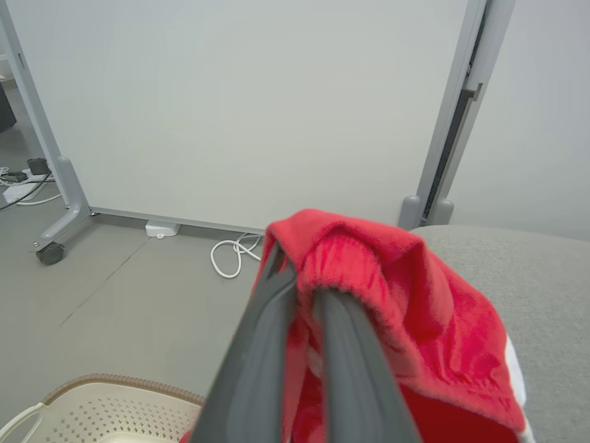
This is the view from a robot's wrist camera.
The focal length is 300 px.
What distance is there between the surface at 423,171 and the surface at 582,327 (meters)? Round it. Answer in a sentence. The surface at 582,327 lies at a distance from the surface at 423,171 of about 0.47 meters.
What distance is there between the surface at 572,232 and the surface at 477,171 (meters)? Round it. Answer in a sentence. The surface at 477,171 lies at a distance from the surface at 572,232 of about 0.30 meters.
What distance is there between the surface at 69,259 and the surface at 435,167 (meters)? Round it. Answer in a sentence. The surface at 435,167 lies at a distance from the surface at 69,259 of about 1.01 meters.
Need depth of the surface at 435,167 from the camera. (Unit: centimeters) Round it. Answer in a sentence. The depth of the surface at 435,167 is 67 centimeters.
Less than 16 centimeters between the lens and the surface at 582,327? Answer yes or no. No
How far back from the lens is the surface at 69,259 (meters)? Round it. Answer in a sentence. Seen from the camera, the surface at 69,259 lies at a depth of 0.87 meters.
